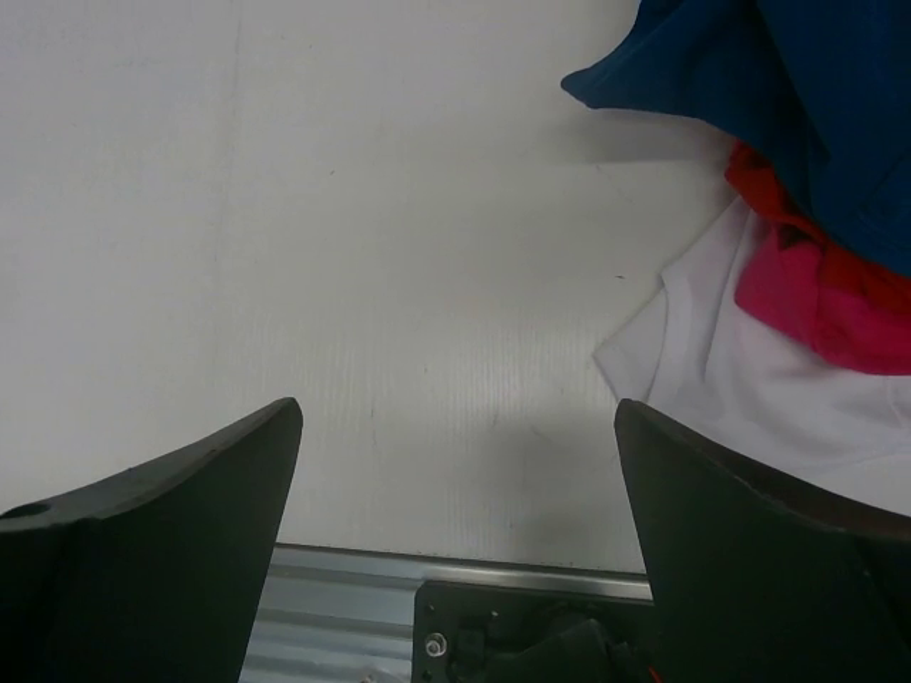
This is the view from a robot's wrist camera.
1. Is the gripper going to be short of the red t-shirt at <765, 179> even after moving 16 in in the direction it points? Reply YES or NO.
NO.
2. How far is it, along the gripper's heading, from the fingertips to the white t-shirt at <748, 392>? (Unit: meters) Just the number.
0.104
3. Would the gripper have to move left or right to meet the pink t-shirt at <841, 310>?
right
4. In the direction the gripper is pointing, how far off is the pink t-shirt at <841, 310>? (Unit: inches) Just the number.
4.7
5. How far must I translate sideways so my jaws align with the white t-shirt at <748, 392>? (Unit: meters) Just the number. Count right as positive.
0.171
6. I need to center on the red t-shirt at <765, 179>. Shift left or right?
right
